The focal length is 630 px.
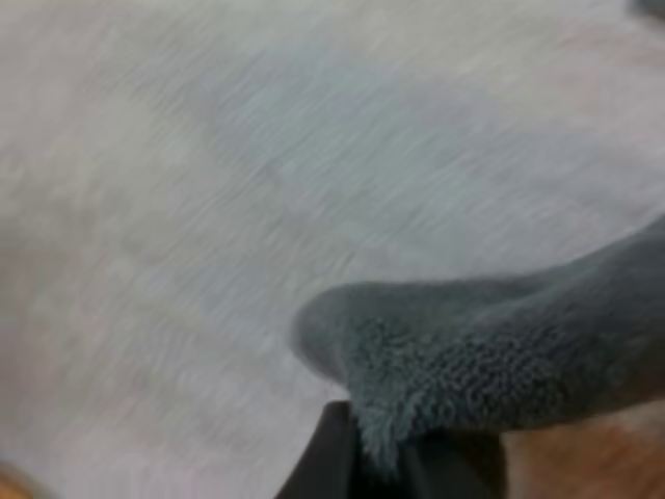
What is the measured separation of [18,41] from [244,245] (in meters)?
0.268

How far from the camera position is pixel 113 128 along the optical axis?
46.8 centimetres

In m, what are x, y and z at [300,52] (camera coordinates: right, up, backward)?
(-0.028, 0.145, -0.445)

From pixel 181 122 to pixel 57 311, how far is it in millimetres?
159

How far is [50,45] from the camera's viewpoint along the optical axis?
500 millimetres

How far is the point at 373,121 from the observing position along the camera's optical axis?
16.81 inches

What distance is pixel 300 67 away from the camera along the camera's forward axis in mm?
445

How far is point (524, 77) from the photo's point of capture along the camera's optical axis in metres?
0.404

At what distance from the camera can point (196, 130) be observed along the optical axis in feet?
1.488

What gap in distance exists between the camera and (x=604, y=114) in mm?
381

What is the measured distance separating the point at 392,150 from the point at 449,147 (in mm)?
37

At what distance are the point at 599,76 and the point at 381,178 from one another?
14.4 cm

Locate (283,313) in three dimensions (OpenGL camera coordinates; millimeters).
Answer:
(-36, -34, -403)

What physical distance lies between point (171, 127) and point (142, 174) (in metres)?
0.039

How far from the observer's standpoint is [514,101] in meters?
0.403

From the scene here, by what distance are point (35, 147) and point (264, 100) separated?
0.604 ft

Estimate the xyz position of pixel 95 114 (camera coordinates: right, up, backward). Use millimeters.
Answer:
(-182, 108, -475)

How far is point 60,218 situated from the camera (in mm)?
463
